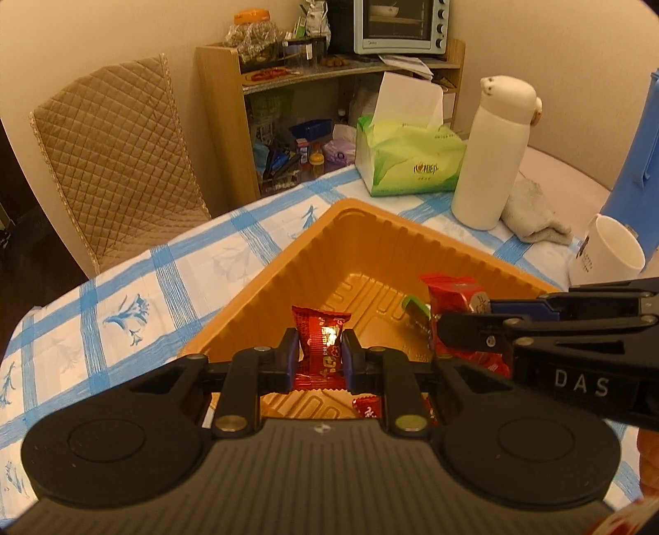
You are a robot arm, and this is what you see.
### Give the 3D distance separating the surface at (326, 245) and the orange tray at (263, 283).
Close to 7.5 cm.

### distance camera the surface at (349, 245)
The surface at (349, 245) sits about 29.9 cm away.

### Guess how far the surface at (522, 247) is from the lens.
About 33.2 cm from the camera.

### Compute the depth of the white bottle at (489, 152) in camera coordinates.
It's 28.6 cm away.

